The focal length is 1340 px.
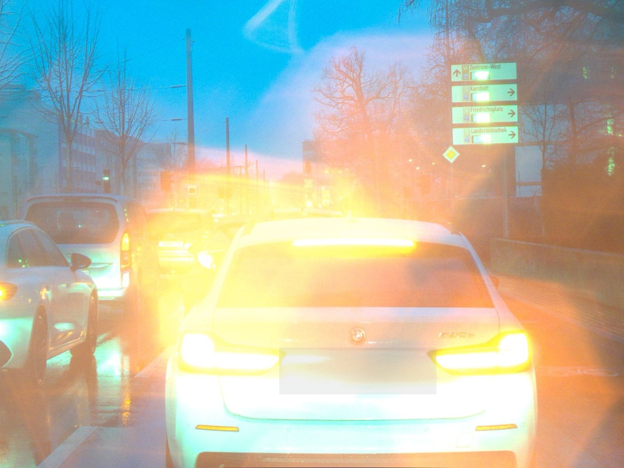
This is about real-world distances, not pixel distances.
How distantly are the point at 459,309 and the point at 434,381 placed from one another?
33 cm

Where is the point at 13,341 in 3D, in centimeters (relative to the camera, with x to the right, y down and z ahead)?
(-236, 85, 1061)

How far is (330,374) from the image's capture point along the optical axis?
5909 millimetres

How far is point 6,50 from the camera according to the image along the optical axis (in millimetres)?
24929

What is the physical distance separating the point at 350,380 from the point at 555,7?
24.2 metres

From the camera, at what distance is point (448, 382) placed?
590cm

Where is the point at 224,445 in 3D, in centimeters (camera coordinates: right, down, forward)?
(-38, 92, 586)

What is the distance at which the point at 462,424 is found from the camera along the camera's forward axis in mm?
5890

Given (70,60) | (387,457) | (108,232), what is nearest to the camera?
(387,457)

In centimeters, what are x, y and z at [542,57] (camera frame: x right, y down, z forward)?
(612, -467, 3545)

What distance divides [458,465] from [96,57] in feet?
96.9

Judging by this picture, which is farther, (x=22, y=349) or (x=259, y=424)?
(x=22, y=349)

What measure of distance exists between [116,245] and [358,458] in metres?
13.1

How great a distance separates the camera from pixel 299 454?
5.84m

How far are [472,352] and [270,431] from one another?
37.6 inches

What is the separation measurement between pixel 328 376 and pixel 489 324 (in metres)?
0.75

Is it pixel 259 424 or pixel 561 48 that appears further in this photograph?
pixel 561 48

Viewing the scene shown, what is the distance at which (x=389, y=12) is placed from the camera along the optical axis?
35.6 metres

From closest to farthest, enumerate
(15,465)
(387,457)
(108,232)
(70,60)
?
(387,457)
(15,465)
(108,232)
(70,60)

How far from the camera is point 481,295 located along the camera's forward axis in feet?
19.5

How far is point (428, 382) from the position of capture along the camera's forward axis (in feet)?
19.4

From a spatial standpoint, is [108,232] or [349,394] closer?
[349,394]

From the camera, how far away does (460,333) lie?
591 cm
